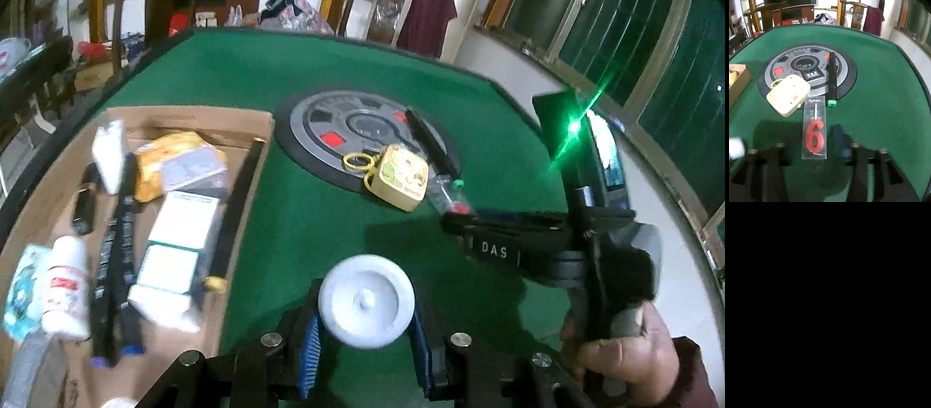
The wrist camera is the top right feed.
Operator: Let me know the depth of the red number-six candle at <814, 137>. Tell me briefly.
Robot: The depth is 11.2 cm.
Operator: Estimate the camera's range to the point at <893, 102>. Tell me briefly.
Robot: 16.5 cm.
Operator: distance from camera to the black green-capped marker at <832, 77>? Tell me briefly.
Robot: 16.4 cm or so.
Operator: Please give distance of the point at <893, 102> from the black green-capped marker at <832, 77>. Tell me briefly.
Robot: Around 13.2 cm.
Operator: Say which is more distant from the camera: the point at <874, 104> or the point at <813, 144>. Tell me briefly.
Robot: My answer is the point at <874, 104>.
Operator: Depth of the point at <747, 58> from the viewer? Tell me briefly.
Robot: I'd estimate 21.5 cm.
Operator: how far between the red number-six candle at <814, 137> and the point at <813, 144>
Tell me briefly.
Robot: ~1.0 cm
